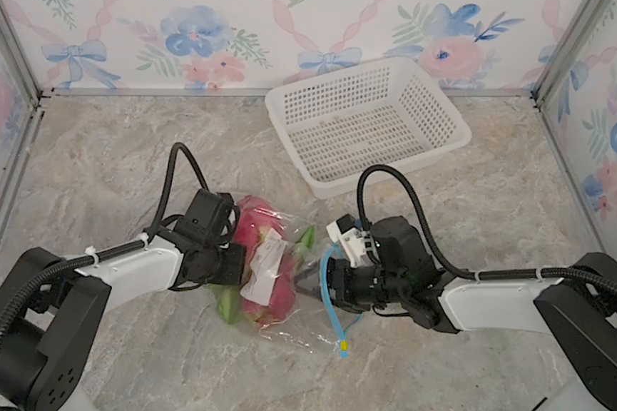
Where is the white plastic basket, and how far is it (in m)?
(357, 128), 1.156 m
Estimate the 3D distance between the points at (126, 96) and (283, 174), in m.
0.41
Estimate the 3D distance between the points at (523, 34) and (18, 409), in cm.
113.0
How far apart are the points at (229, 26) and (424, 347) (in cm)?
72.1
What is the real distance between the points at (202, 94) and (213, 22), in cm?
18.8
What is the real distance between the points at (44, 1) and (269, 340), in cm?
78.5
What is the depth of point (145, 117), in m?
1.18
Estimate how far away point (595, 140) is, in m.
1.08
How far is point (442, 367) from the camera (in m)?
0.85
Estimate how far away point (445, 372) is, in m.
0.84
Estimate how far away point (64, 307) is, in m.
0.47
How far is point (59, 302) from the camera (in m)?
0.51
